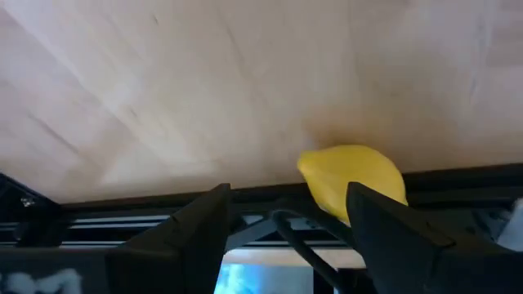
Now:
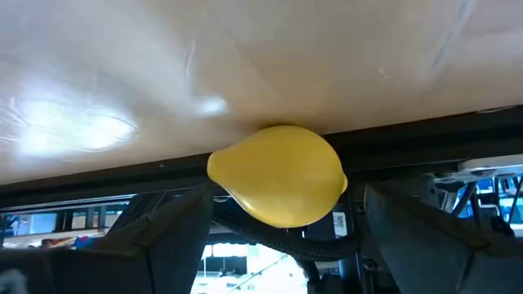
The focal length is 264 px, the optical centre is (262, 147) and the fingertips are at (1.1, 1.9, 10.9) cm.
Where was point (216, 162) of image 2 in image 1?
[306, 159]
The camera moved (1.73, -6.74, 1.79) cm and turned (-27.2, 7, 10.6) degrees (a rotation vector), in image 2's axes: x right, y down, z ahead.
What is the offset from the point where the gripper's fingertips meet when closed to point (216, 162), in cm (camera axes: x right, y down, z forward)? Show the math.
Match in image 1: (306, 159)
Lens distortion: small
With the camera's turn undone = (306, 159) rotated by (27.2, -7, -10.6) degrees = (265, 21)
Shift in y = 21 - 162 = -141 px
Pixels from centre = 21 - 147 = -126 px
Depth = (focal length * move down - pixels from centre * move ahead) / shift = (264 * (-6.74) - (-126) * 1.79) / (-141) = (-1779.36 - (-225.54)) / (-141) = -1553.82 / (-141) = 11.0 cm
Right of the camera = (x - centre x) * depth / focal length = (216 - 262) * 11.0 / 264 = -1.9 cm
Down from the camera = (y - centre y) * depth / focal length = (162 - 147) * 11.0 / 264 = 0.6 cm
From the fingertips = (right, down, depth) - fingertips = (-1.9, 0.6, 11.0) - (1.1, 1.9, 10.9) = (-3.0, -1.3, 0.1) cm
Is that point where the fingertips would close? maybe
